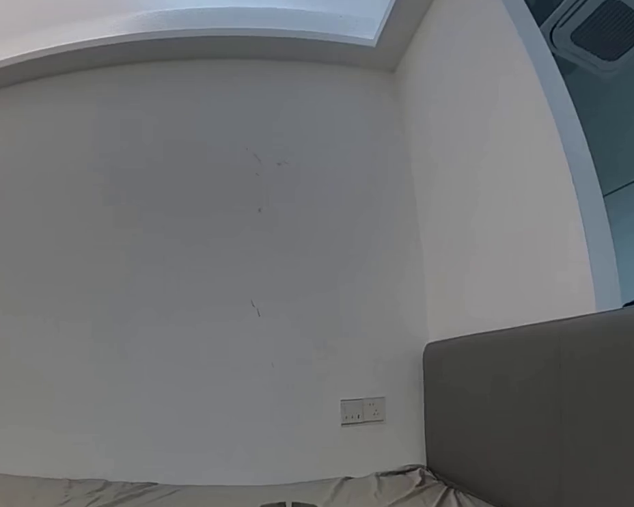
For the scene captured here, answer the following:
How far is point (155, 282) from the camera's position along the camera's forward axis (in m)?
1.359

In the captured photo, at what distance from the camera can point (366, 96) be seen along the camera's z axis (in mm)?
1808

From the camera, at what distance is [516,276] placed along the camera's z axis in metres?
1.000

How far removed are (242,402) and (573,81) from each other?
19.269 feet

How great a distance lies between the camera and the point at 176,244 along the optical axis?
141.8cm

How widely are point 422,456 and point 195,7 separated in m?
2.352

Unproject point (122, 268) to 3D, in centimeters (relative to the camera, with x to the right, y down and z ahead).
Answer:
(-73.0, 3.4, 135.1)

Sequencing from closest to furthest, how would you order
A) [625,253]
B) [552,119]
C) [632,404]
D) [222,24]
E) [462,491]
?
[632,404] < [552,119] < [462,491] < [222,24] < [625,253]

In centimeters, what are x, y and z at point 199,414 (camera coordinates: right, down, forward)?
(-41.7, 55.9, 124.3)

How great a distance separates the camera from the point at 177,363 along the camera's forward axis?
1.286 meters

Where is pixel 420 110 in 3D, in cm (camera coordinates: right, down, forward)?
(44.9, -64.0, 162.3)

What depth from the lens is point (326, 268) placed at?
58.94 inches

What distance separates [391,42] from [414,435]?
1751 millimetres

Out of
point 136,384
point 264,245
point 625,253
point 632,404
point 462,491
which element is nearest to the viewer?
point 632,404

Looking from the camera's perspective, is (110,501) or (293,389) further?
(293,389)

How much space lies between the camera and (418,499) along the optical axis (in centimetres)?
97.5

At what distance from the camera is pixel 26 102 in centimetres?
150.0

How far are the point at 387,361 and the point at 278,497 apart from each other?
649 millimetres

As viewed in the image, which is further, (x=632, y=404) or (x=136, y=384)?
(x=136, y=384)

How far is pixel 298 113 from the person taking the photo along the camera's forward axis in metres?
1.700

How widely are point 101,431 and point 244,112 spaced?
4.687 ft

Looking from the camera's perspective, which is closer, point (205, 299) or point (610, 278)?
point (610, 278)

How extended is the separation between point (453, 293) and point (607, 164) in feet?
15.213
